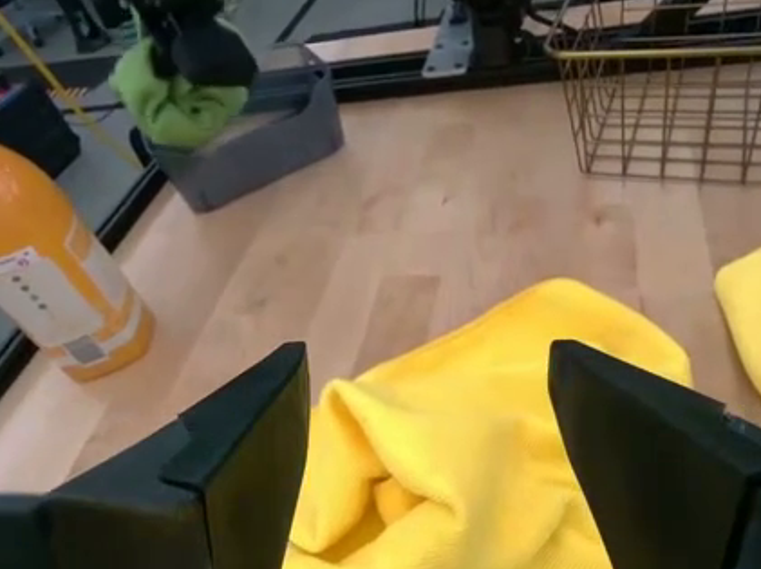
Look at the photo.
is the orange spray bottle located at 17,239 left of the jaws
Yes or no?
Yes.
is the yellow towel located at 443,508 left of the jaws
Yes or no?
No.
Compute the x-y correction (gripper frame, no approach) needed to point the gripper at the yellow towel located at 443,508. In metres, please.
0.02 metres right, then 0.12 metres down.
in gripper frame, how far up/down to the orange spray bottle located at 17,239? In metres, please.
0.05 metres down.
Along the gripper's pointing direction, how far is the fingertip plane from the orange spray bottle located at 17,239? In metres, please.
0.27 metres.
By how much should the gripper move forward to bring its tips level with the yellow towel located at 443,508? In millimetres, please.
104 millimetres.
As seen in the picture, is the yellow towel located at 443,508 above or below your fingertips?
Below.
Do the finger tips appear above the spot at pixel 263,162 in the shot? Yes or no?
No.
